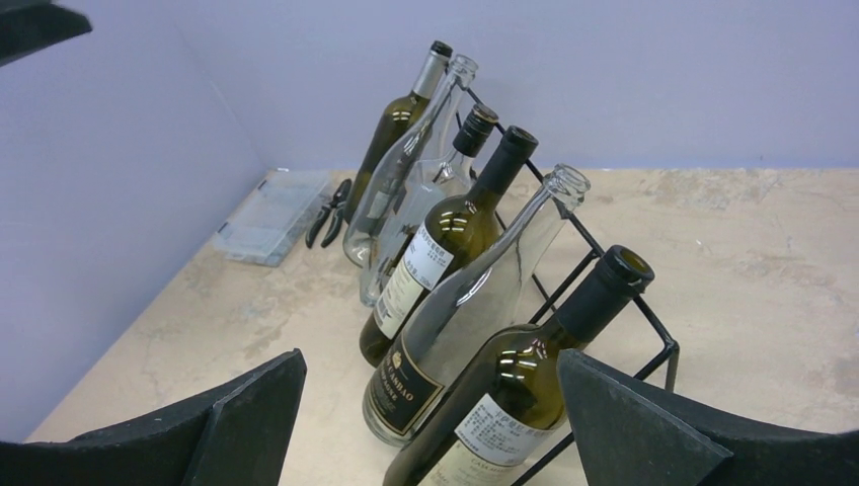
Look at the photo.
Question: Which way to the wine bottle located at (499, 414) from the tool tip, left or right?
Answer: right

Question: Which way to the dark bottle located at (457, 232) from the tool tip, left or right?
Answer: right

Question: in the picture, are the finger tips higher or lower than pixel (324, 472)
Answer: higher

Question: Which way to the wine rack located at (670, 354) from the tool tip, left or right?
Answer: right

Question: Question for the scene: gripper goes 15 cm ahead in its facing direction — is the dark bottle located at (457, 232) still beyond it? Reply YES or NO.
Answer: YES

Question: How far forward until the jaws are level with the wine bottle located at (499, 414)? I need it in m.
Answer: 0.051

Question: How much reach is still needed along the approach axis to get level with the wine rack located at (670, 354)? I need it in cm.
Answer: 5.0

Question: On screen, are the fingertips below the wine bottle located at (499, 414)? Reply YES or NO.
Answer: NO

